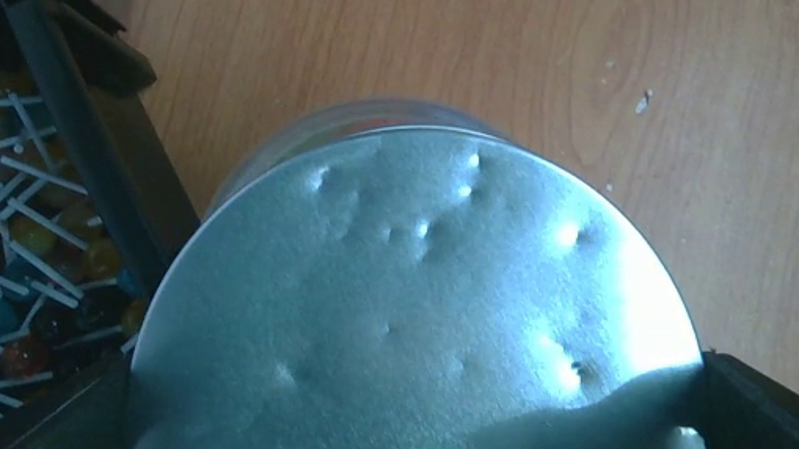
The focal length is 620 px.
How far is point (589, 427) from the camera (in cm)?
8.2
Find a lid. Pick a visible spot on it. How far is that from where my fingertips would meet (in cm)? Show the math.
Where the fingertips would meet: pixel (419, 394), depth ≈ 9.5 cm
Lid: pixel (405, 343), depth ≈ 8.4 cm
Forward = object depth - fingertip depth = 8.4 - 9.5 = -1.1 cm
Right of the fingertips ≈ -0.2 cm
Down from the fingertips ≈ -1.1 cm
Distance = √(forward² + right² + down²) = √((-1.1)² + (-0.2)² + (-1.1)²) = 1.6 cm
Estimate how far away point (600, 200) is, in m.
0.087
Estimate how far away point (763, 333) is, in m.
0.217
